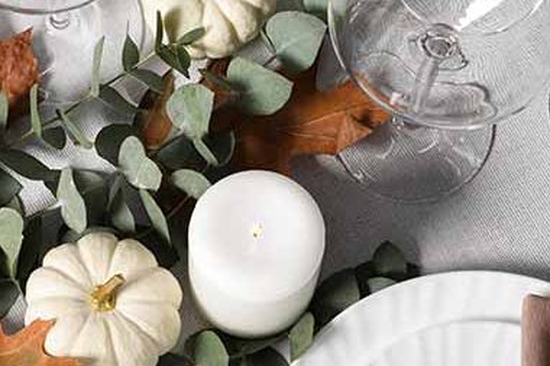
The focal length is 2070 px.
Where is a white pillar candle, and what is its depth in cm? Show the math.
Location: (255, 252)
Endpoints: (245, 336), (264, 171)
Size in the image = sqrt((264 - 245)**2 + (336 - 171)**2) = 166 px
True size ~ 8.6 cm
Depth = focal length * true size / size in the image = 2070 * 8.6 / 166 = 107.2 cm
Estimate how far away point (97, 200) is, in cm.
114.5
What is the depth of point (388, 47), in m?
1.095
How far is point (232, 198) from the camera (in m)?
1.071
